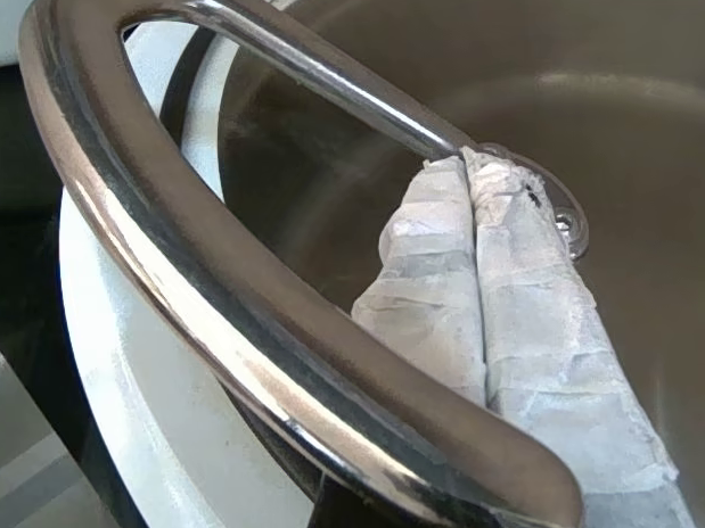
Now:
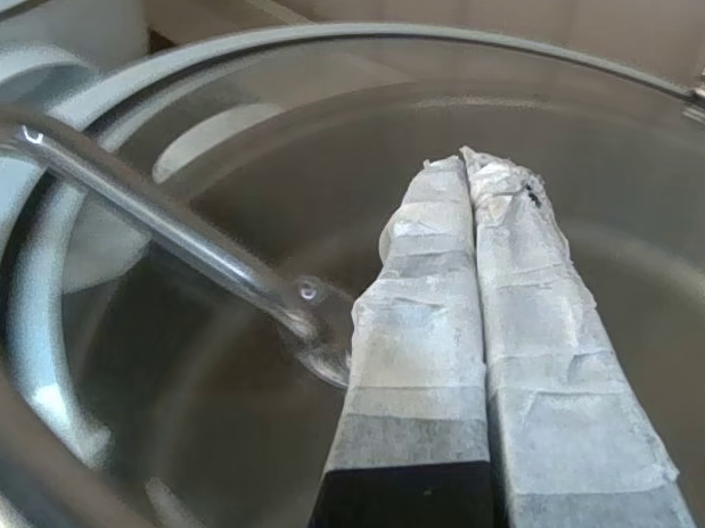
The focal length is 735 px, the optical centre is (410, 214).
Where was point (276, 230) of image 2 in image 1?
[395, 64]
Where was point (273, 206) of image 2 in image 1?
[394, 36]
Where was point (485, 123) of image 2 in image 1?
out of view
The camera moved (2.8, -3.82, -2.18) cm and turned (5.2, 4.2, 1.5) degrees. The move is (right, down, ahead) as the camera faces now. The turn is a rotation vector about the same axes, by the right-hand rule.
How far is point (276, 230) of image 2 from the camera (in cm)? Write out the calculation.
Match in image 1: (395, 64)
Lens distortion: small
Corrected for the turn = (395, 64) rotated by (-5.2, -4.2, -1.5) degrees = (338, 133)
Disparity in y = 133 − 230 = -97 px
Pixels from centre = 133 − 214 = -81 px
Depth = (focal length × move down − pixels from centre × move ahead) ÷ disparity = (735 × (-3.82) − (-81) × (-2.18)) ÷ (-97) = (-2807.7 − 176.58) ÷ (-97) = -2984.28 ÷ (-97) = 30.8 cm
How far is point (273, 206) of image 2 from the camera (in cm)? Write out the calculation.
Match in image 1: (394, 36)
Lens distortion: small
Corrected for the turn = (394, 36) rotated by (-5.2, -4.2, -1.5) degrees = (337, 106)
Disparity in y = 106 − 206 = -100 px
Pixels from centre = 106 − 214 = -108 px
Depth = (focal length × move down − pixels from centre × move ahead) ÷ disparity = (735 × (-3.82) − (-108) × (-2.18)) ÷ (-100) = (-2807.7 − 235.44) ÷ (-100) = -3043.14 ÷ (-100) = 30.4 cm
